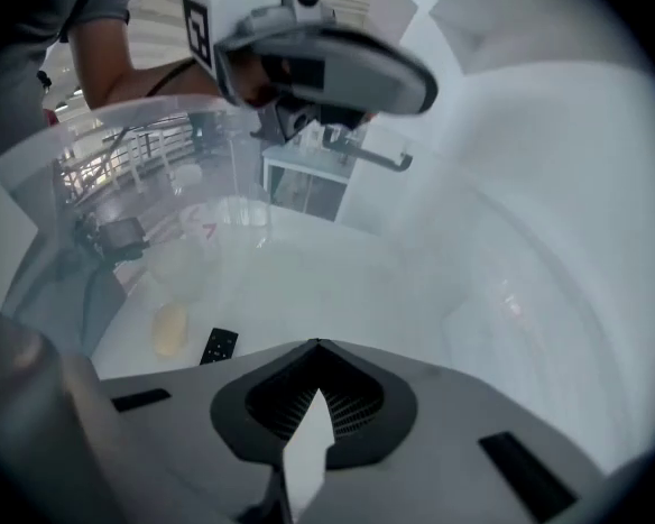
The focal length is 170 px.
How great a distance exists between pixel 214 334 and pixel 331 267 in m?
0.26

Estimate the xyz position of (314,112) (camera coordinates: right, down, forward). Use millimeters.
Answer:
(-10, -140, 128)

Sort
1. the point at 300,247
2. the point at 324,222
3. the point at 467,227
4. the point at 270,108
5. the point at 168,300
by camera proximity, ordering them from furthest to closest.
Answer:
the point at 324,222
the point at 300,247
the point at 467,227
the point at 168,300
the point at 270,108

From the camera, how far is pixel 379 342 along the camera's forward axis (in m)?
0.29

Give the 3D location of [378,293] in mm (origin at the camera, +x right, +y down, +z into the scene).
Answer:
(114, 70, 369)

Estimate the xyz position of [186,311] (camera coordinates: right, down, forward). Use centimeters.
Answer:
(-23.1, 8.2, 22.2)

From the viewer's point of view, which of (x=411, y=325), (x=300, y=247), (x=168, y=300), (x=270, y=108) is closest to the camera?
(x=270, y=108)

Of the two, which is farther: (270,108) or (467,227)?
(467,227)

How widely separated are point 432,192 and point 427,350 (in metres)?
0.34

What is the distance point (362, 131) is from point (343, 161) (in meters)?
0.08

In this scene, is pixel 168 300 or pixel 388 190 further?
pixel 388 190

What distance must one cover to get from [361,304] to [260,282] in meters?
0.20

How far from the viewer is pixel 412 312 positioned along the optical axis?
13.91 inches

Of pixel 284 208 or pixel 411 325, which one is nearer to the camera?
pixel 411 325

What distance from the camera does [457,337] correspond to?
24.7 cm

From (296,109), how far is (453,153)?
0.43 m

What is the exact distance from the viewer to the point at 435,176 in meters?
0.31

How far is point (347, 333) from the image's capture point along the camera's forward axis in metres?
0.29

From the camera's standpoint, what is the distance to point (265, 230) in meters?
0.40

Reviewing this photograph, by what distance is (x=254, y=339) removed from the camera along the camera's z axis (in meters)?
0.23

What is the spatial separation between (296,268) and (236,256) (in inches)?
5.17

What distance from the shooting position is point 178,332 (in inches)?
7.55

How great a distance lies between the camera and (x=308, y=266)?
36.6 centimetres
